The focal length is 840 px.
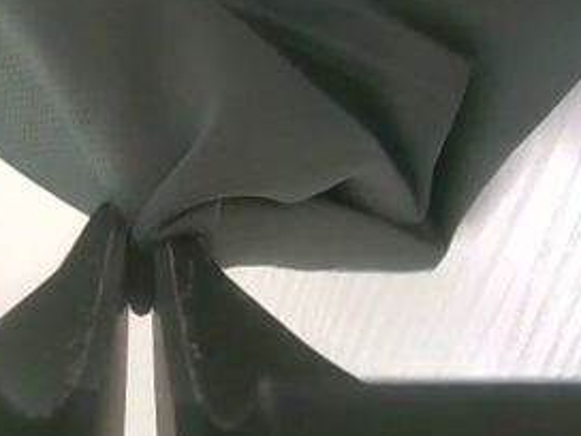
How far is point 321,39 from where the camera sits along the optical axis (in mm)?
267

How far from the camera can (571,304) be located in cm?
27.4

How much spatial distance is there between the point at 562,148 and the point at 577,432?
0.233 m

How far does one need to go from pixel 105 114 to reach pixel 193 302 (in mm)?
58

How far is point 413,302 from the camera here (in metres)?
0.302

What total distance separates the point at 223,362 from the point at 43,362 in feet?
0.056

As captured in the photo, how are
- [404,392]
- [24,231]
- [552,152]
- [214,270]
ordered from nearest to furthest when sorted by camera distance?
[404,392], [214,270], [552,152], [24,231]

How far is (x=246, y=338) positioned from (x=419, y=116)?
18.6 centimetres

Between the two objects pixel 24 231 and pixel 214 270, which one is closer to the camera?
pixel 214 270

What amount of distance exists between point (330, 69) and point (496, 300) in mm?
92

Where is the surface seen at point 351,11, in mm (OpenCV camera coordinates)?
(19, -66, 261)

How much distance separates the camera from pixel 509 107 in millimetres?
253

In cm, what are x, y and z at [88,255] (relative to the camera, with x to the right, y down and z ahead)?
(-2.7, 0.5, 11.3)

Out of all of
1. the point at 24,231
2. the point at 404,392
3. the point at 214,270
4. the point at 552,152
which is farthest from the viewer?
the point at 24,231

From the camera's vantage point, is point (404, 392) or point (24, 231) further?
point (24, 231)

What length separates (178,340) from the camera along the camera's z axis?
8.8 centimetres

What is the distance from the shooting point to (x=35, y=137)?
0.149 metres

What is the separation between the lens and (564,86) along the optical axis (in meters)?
0.243

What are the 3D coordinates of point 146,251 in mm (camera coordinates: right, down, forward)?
(-21, 4, 121)

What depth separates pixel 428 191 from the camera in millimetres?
272

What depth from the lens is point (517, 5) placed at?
241 millimetres

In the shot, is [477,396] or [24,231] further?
[24,231]

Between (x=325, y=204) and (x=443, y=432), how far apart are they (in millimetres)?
216
